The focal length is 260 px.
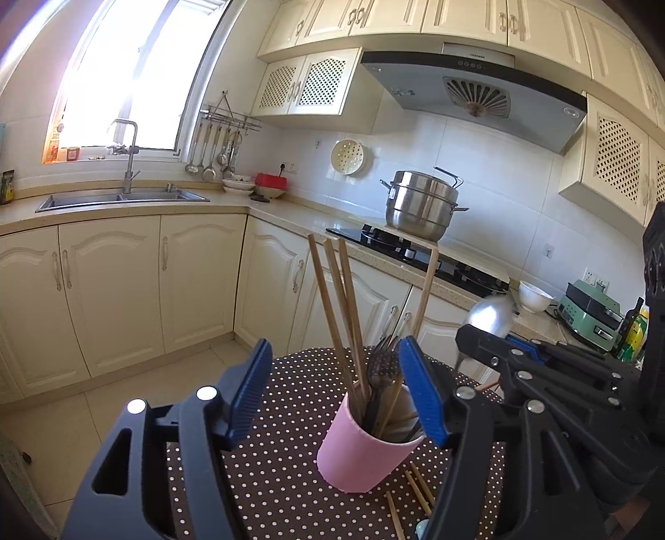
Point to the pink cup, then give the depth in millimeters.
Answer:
[365, 448], 168 millimeters

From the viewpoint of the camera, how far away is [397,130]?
4.055 ft

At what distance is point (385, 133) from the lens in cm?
127.9

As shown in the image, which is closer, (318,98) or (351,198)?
(318,98)

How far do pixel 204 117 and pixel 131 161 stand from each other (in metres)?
0.547

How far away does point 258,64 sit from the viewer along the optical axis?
122.9 cm

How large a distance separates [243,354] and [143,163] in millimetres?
1230

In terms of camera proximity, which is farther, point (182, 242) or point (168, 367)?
point (168, 367)

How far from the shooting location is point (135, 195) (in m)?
0.909

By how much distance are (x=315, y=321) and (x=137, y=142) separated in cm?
142.8

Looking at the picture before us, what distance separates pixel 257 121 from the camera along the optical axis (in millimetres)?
1477

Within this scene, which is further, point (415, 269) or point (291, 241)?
point (291, 241)

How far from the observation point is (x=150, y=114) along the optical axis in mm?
964

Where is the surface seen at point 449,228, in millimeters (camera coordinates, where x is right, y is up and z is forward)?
(583, 251, 1186)

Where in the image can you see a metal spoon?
(490, 315)

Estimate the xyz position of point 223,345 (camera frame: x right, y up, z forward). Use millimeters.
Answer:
(-624, -381, 1307)

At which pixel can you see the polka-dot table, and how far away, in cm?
(282, 477), 19.8 cm

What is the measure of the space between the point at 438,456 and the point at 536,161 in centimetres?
130.9

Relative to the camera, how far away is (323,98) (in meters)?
1.109

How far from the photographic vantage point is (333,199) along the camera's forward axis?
1.550m
